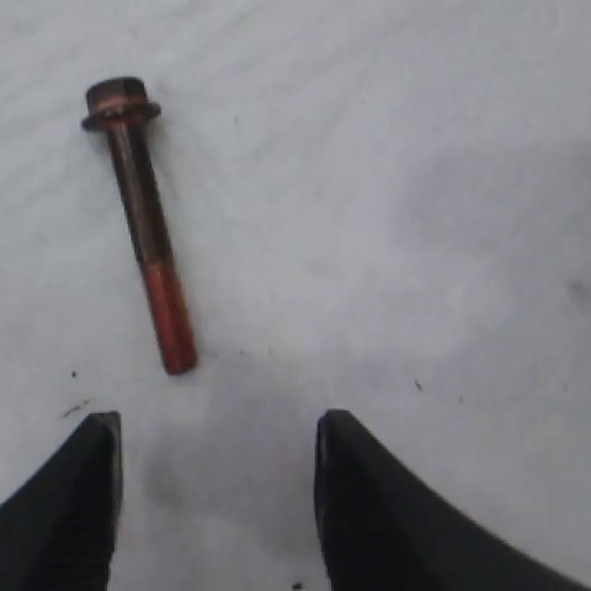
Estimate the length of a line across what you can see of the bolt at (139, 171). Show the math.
True size ≈ 6.6 cm
Opposite edges: (108, 80), (190, 320)
Size in pixels = √((190 − 108)² + (320 − 80)²) = 254 px
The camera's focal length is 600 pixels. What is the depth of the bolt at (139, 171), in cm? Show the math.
Depth = focal length × true size / size in pixels = 600 × 6.6 / 254 = 15.6 cm
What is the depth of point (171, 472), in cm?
17.1
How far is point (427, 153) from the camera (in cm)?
16.3
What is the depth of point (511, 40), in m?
0.160
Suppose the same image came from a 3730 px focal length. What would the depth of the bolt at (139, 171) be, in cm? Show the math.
Depth = focal length × true size / size in pixels = 3730 × 6.6 / 254 = 96.9 cm
